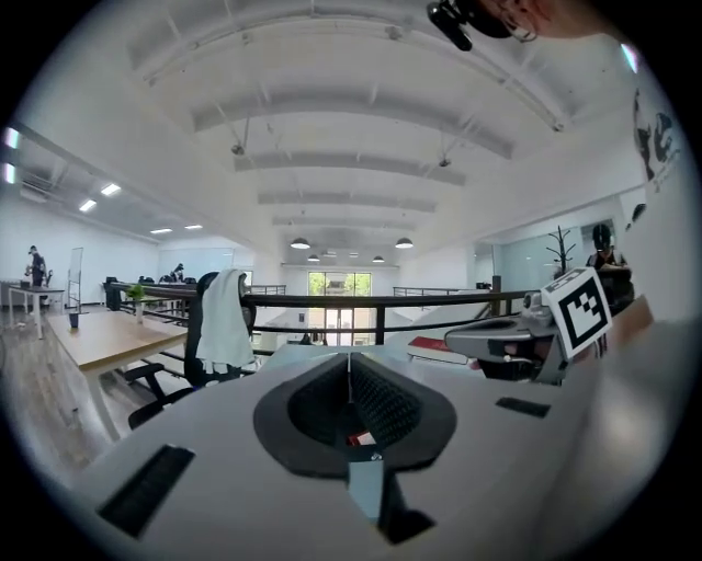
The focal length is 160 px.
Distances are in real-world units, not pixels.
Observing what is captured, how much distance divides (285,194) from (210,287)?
4616 millimetres

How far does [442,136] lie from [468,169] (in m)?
1.440

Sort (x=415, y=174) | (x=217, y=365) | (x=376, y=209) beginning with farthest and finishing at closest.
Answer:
1. (x=376, y=209)
2. (x=415, y=174)
3. (x=217, y=365)

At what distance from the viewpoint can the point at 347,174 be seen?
3732mm

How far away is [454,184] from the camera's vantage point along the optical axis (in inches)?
140.59

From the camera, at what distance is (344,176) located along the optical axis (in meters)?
3.820

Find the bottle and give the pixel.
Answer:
(360, 441)

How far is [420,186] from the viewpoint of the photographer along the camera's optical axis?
13.288 ft

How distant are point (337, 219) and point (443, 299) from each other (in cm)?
521.0

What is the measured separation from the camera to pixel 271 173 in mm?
3466

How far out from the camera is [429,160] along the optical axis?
9.995 feet

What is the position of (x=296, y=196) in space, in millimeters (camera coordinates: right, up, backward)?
(-1579, 2397, -4516)

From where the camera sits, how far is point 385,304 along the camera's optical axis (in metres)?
1.124

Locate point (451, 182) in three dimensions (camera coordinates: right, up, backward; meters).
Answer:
(2.613, 2.446, -3.532)

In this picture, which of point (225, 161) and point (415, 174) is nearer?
point (225, 161)

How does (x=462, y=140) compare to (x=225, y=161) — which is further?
(x=225, y=161)

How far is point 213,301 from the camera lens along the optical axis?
744mm

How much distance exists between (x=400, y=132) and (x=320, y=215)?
3812 millimetres
